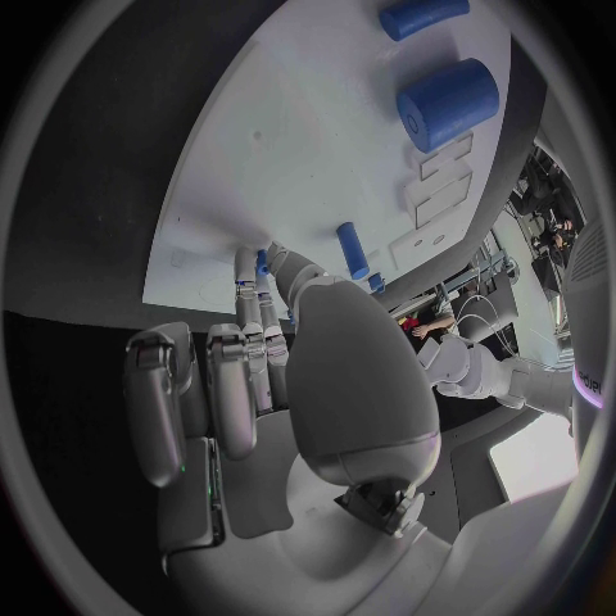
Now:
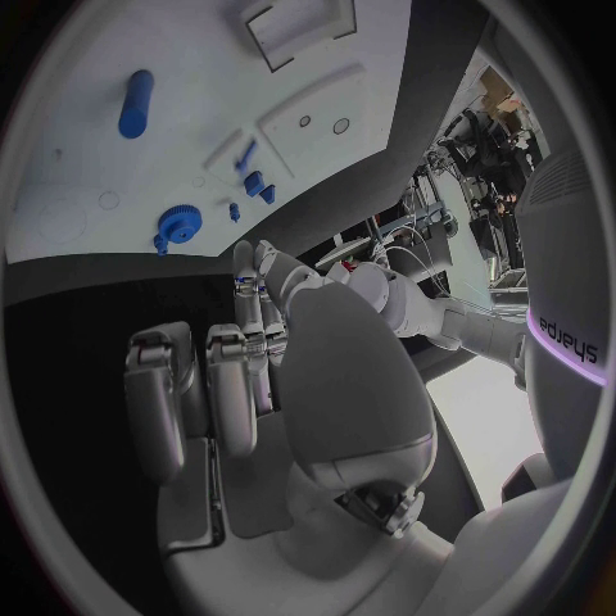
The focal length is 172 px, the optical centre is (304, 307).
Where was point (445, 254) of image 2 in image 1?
[511, 304]
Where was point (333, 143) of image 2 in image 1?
[430, 249]
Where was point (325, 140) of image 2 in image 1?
[426, 249]
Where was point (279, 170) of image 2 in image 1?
[390, 269]
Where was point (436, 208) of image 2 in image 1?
[499, 257]
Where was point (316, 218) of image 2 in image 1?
[400, 292]
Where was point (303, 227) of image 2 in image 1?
[388, 299]
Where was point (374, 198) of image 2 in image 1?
[447, 269]
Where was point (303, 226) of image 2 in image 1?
[389, 298]
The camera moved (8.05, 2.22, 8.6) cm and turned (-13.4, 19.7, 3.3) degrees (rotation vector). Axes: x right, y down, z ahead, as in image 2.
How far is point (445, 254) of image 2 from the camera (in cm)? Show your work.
Same point in image 1: (511, 304)
Lens distortion: too large to triangulate
Depth ≈ 104.5 cm
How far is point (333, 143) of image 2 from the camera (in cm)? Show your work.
Same point in image 1: (430, 249)
Lens distortion: too large to triangulate
Depth ≈ 18.6 cm
